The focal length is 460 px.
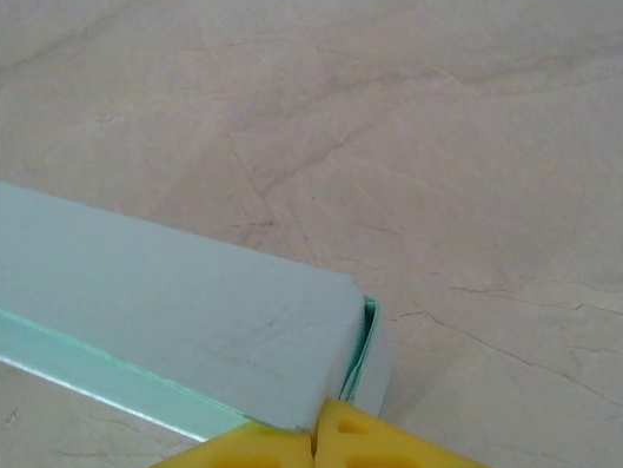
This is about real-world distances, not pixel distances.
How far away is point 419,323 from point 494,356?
1.25 inches

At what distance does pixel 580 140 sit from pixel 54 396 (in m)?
0.273

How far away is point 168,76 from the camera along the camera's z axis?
0.893 ft

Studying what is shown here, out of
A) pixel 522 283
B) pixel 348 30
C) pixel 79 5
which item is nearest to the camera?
pixel 522 283

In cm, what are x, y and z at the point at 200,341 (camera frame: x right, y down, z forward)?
(-2.2, 2.2, 9.2)

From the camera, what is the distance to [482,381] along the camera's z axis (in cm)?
18.3

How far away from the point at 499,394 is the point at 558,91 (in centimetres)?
14.2

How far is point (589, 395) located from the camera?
17.3 centimetres

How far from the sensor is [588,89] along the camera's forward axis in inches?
8.52

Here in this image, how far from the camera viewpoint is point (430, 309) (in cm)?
19.7

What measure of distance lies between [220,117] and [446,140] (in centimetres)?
12.0

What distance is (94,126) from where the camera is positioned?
0.271 m

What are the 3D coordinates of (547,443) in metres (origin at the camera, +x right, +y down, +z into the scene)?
(0.089, 0.079, 0.171)

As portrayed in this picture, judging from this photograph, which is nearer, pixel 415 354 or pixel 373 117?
pixel 415 354

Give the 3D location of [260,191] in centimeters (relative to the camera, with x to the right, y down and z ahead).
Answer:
(-2.5, -2.1, 23.3)

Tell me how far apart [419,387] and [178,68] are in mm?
218

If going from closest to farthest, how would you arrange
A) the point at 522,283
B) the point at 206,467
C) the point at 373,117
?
the point at 206,467 → the point at 522,283 → the point at 373,117

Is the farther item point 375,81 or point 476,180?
point 375,81

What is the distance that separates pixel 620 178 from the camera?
200 millimetres

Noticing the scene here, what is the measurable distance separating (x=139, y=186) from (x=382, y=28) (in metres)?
0.155

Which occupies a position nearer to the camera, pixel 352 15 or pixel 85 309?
pixel 85 309

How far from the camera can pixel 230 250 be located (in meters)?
0.109

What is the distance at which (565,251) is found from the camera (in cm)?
19.3
